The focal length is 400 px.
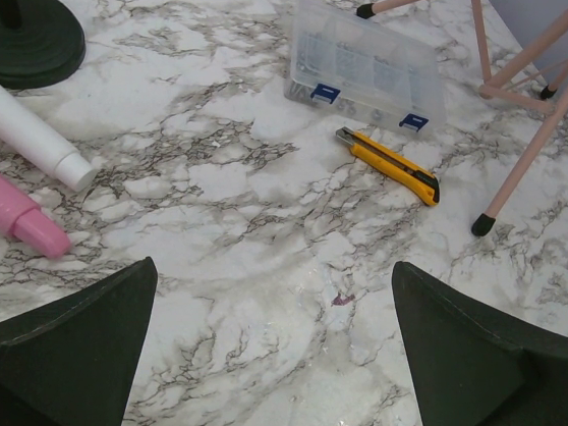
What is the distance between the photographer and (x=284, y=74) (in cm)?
48.4

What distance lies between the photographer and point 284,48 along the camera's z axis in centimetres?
50.4

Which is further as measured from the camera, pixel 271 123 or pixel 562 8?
pixel 562 8

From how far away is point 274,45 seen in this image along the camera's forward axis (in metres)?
0.500

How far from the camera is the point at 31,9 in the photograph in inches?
14.81

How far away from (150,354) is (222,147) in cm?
20.7

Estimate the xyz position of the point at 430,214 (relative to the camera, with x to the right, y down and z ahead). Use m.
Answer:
(0.174, 0.002, 0.470)

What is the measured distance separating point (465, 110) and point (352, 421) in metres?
0.463

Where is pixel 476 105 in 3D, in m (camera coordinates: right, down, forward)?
(0.293, -0.163, 0.600)

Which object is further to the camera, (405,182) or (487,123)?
(487,123)

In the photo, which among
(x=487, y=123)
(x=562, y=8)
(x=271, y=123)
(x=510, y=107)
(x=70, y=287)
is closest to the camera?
(x=70, y=287)

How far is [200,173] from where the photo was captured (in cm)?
38.7

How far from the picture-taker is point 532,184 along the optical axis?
56.6 centimetres

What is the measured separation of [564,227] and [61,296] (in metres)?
0.620

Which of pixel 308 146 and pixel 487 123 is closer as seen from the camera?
pixel 308 146

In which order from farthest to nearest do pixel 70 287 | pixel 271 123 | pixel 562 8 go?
pixel 562 8 → pixel 271 123 → pixel 70 287

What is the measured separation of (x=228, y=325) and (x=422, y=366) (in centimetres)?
24.3

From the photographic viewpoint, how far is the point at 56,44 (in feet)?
1.224

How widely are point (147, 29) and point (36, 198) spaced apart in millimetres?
227

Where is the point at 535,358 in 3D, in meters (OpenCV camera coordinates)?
(0.040, 0.023, 0.062)

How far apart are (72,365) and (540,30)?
90.4cm

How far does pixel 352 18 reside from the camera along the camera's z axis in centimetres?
51.1

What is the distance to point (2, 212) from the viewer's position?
0.287 meters
